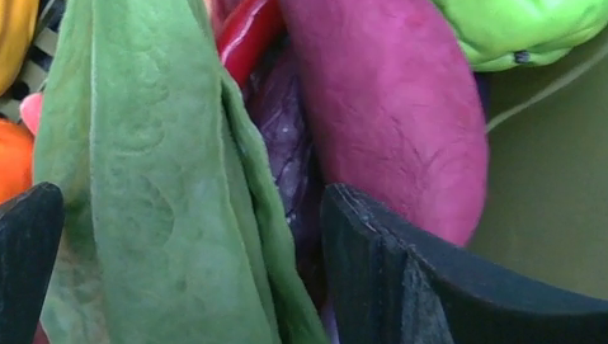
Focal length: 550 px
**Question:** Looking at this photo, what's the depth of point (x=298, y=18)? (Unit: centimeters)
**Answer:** Somewhere near 16.6 centimeters.

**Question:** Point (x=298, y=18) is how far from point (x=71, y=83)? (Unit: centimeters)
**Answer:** Looks like 7.0 centimeters.

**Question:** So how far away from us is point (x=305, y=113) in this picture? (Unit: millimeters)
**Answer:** Depth: 189 millimeters.

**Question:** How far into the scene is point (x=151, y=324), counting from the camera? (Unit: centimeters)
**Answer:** I'd estimate 12.3 centimeters.

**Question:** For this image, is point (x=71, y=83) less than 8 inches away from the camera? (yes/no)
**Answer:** Yes

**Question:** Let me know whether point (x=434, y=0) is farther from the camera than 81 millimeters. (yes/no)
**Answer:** Yes

